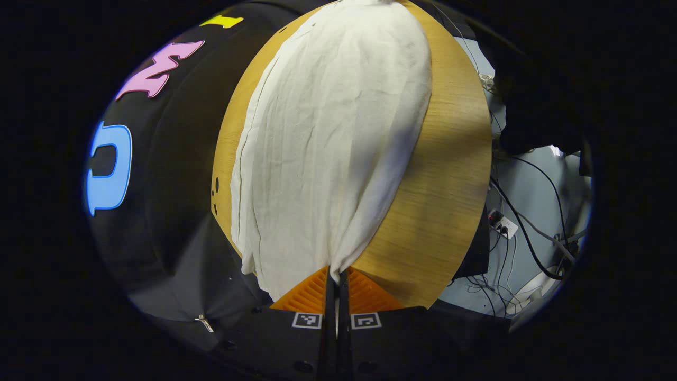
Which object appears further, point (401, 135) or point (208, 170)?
point (208, 170)

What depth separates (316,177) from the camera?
15.5cm

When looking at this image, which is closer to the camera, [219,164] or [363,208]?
[363,208]

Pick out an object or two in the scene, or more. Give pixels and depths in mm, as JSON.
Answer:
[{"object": "desk", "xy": [445, 201], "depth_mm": 92}, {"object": "white trousers", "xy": [328, 148], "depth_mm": 146}]

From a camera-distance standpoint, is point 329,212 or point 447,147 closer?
point 447,147

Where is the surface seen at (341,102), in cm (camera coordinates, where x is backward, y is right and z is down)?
(-13.6, 0.4, -9.5)

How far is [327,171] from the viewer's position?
0.479ft

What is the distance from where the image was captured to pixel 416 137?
0.325ft

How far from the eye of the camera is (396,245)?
0.370 ft

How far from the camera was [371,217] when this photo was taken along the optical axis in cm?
11.8

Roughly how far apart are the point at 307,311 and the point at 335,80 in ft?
0.72

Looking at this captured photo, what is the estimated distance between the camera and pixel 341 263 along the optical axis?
0.432ft

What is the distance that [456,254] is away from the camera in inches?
3.39

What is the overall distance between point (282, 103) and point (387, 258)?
0.22m

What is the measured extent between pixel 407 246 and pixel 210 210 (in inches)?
31.51

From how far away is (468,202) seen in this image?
0.08 meters

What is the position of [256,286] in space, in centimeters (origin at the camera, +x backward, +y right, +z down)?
(-56.2, -34.9, 45.2)

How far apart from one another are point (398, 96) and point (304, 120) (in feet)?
0.34
